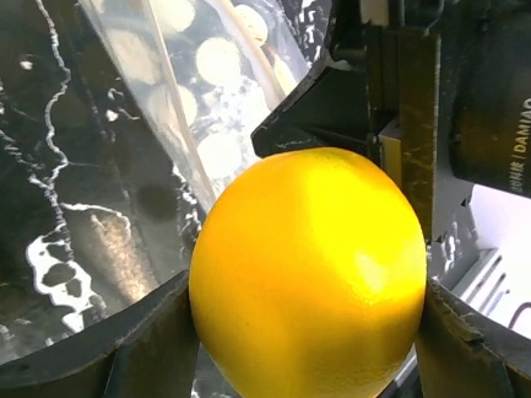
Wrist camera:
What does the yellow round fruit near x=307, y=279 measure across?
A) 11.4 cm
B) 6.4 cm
B) 6.4 cm
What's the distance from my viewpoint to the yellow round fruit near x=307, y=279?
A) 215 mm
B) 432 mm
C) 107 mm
C) 107 mm
